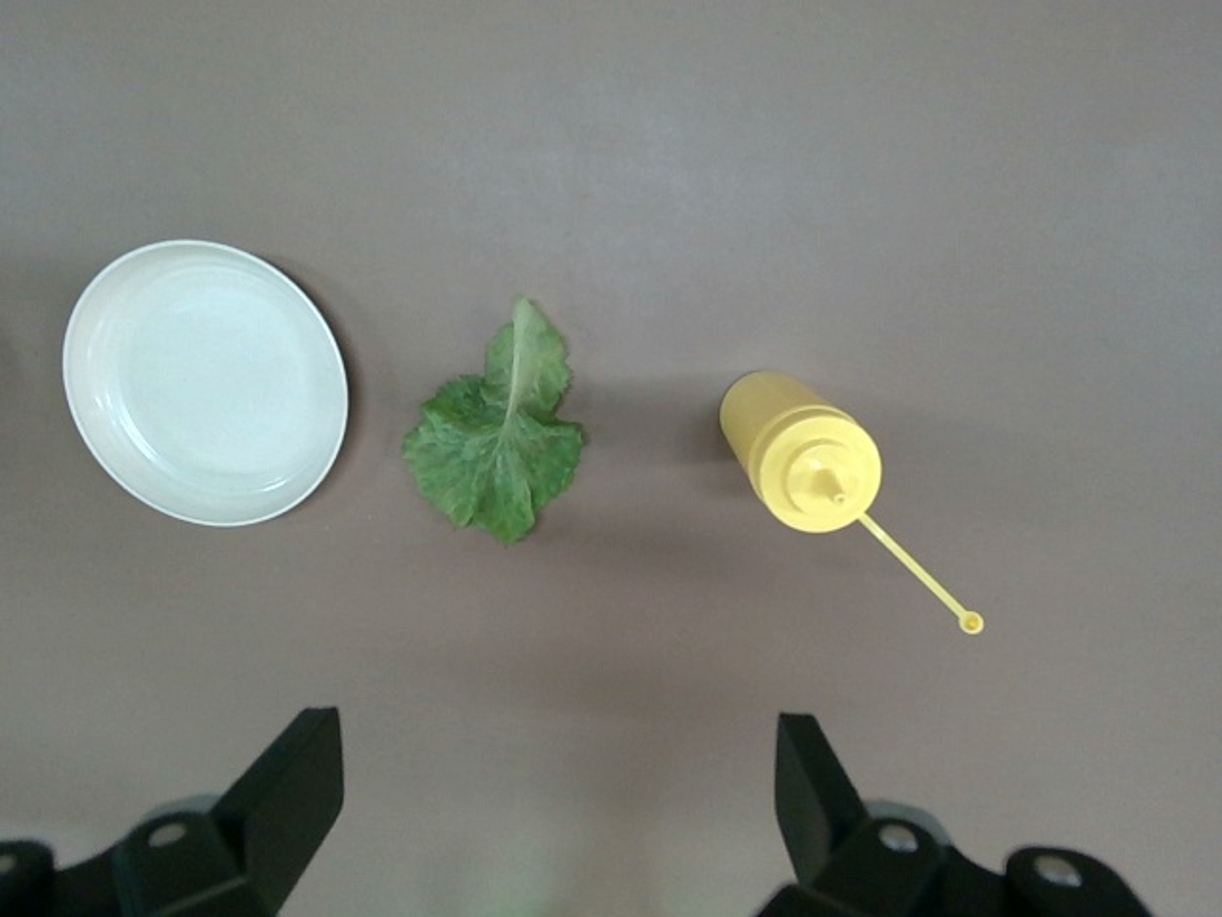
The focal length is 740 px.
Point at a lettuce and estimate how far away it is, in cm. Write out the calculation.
Location: (495, 432)
Opposite edges: (440, 510), (568, 366)
Apparent size = √((568 − 440)² + (510 − 366)²) = 193 px
Actual size ≈ 14.0 cm
Depth = focal length × actual size / apparent size = 740 × 14.0 / 193 = 53.7 cm
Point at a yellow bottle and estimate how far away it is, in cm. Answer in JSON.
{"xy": [802, 451], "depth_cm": 36.0}
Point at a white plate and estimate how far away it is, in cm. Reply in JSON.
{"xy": [209, 384], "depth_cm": 52.4}
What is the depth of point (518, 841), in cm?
61.7
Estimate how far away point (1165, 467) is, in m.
0.53
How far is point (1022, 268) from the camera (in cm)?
49.7
